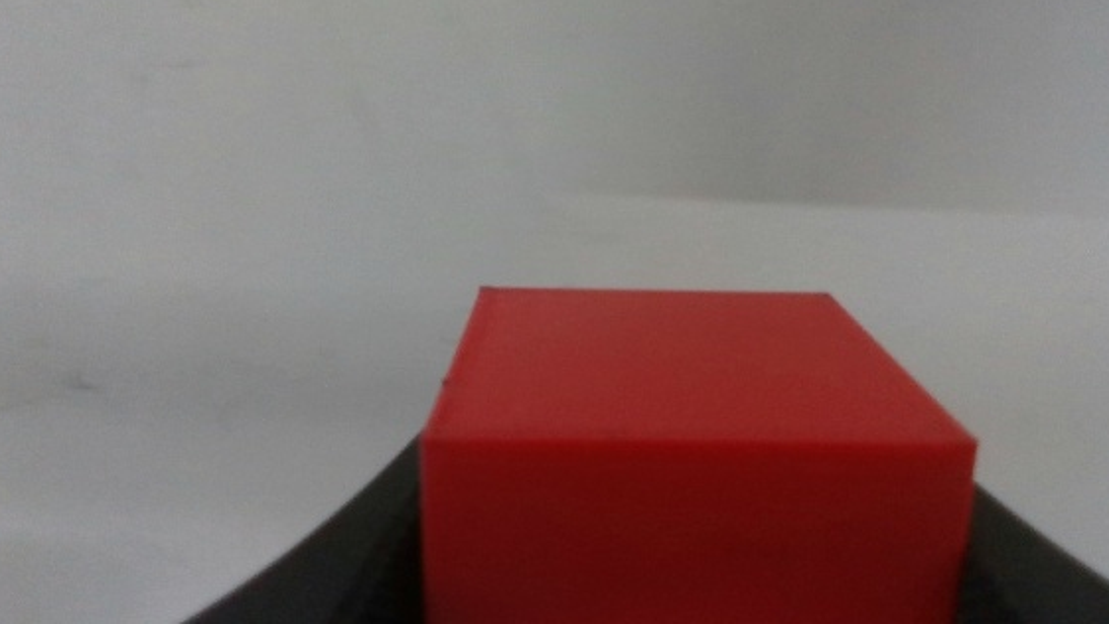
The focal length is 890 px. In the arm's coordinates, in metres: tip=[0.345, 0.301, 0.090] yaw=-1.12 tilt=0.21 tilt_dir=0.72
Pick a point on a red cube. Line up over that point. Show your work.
Red cube: at (693, 457)
Spot straight below the gripper: (659, 504)
Offset right in the picture ~ 0.004 m
Offset up in the picture ~ 0.015 m
Picture right, in the arm's axes = (cos(yaw), sin(yaw)) = (cos(-1.12), sin(-1.12)) = (0.436, -0.900)
Picture up, in the arm's axes = (-sin(yaw), cos(yaw)) = (0.900, 0.436)
Move = offset right * picture right + offset up * picture up = 0.004 * (0.436, -0.900) + 0.015 * (0.900, 0.436) = (0.015, 0.003) m
Target = tip + move = (0.345, 0.301) + (0.015, 0.003) = (0.360, 0.304) m
Distance to move = sqrt(0.015**2 + 0.003**2) = 0.015 m
Already lined up (within 0.02 m)? 0.015 < 0.02, so yes
